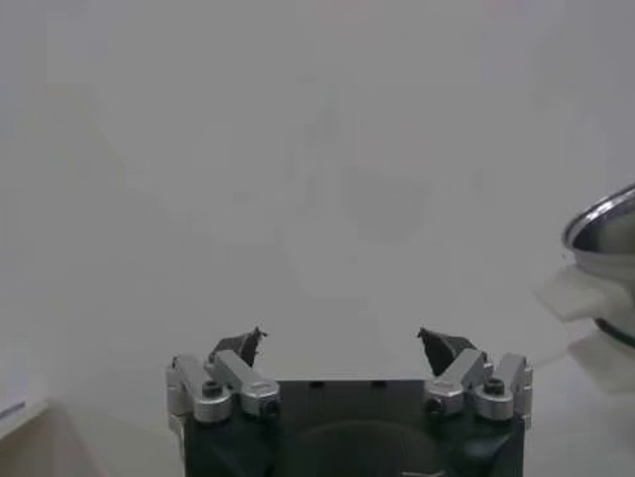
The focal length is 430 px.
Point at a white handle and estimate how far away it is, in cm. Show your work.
Pixel: (577, 296)
Endpoints: (537, 295), (626, 289)
Size in the image = √((626 - 537)² + (295 - 289)²) = 89 px
True size ≈ 6.4 cm
Distance = focal length × true size / size in the image = 430 × 6.4 / 89 = 30.9 cm
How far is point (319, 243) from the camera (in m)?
0.589
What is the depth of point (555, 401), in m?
0.527
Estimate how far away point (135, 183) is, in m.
0.575
